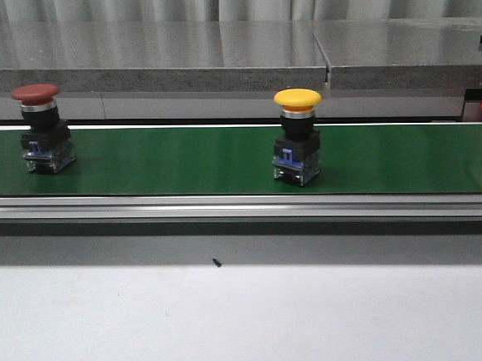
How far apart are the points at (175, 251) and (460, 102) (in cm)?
52.8
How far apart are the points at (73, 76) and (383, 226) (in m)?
0.533
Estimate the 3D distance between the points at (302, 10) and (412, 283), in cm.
101.9
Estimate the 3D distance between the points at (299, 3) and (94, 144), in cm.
92.0
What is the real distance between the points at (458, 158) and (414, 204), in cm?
8.3
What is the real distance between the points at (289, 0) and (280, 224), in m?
0.957
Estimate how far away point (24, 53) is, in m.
1.308
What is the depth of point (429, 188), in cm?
33.8
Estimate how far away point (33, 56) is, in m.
1.308
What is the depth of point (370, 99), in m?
0.672
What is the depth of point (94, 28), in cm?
134.3
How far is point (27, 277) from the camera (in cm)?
35.2
